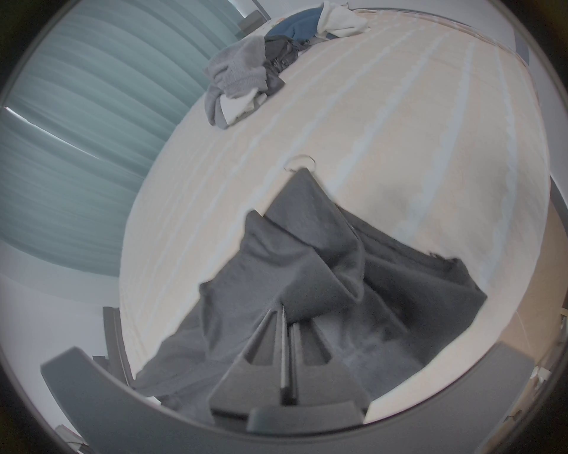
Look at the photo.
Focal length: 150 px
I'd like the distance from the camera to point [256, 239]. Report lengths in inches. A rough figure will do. Approximately 6 in.
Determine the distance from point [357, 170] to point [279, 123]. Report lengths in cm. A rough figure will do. Approximately 15 cm.
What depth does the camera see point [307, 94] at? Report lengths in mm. Approximately 203 mm.
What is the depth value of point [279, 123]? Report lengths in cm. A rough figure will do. Approximately 21 cm.
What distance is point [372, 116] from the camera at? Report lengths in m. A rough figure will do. Approximately 0.14 m.
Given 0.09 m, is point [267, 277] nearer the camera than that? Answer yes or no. No.
